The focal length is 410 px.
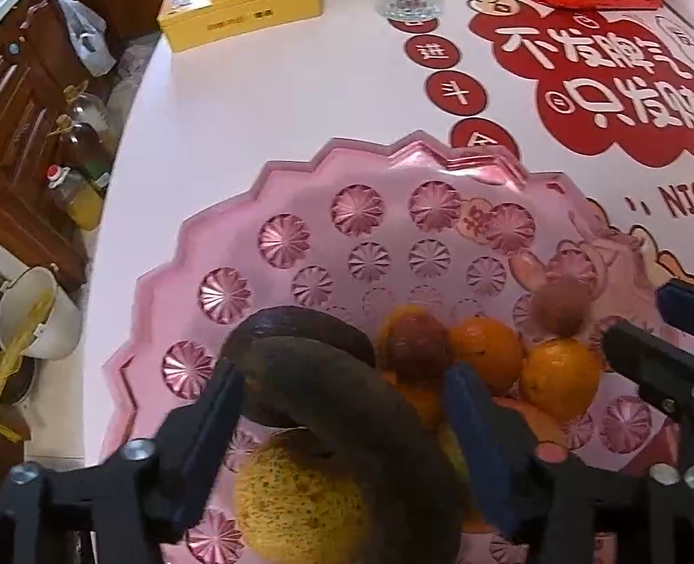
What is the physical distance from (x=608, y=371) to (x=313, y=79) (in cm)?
32.4

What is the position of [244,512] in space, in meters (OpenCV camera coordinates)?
(-0.040, 0.091, 0.140)

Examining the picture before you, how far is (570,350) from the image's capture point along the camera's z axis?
0.559ft

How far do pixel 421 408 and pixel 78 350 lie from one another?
116.7 cm

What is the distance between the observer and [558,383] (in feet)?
0.540

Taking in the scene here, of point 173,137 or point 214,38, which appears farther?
point 214,38

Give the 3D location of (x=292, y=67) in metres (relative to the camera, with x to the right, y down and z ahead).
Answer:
(-0.052, -0.202, 0.351)

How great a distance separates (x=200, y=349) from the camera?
195 millimetres

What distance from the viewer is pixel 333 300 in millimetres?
229

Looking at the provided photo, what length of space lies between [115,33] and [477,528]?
2.186 m

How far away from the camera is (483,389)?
3.93 inches

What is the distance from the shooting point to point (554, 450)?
2.91 inches

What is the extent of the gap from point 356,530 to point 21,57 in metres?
1.495

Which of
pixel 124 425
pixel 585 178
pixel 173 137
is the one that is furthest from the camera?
pixel 173 137

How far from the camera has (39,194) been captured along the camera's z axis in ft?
3.204

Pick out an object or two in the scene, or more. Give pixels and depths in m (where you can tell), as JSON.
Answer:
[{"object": "blackened banana", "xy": [376, 415], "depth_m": 0.135}, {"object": "pink scalloped glass bowl", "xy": [342, 161]}, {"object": "rough yellow fruit", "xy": [302, 510], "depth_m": 0.134}]

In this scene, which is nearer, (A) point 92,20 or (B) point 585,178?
(B) point 585,178

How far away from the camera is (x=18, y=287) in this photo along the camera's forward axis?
3.041 ft
